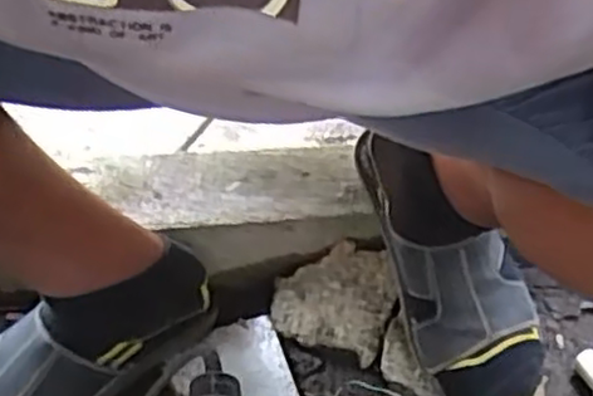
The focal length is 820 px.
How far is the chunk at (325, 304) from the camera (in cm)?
71.7
